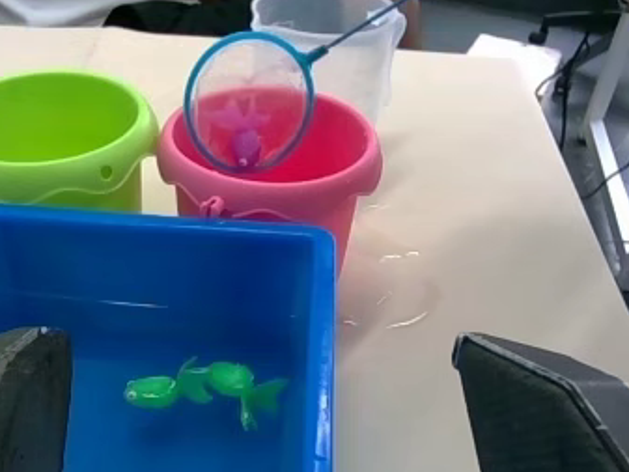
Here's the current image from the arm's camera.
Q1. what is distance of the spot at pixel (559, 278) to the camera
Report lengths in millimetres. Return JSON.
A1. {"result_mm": 469}

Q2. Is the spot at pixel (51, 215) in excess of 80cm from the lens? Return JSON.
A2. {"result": false}

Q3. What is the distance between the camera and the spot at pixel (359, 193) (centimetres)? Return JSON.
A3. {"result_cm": 37.7}

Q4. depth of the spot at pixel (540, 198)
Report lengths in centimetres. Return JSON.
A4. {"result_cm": 54.9}

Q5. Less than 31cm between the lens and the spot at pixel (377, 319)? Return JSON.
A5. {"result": false}

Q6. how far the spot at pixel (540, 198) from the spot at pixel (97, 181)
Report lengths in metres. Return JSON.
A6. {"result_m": 0.327}

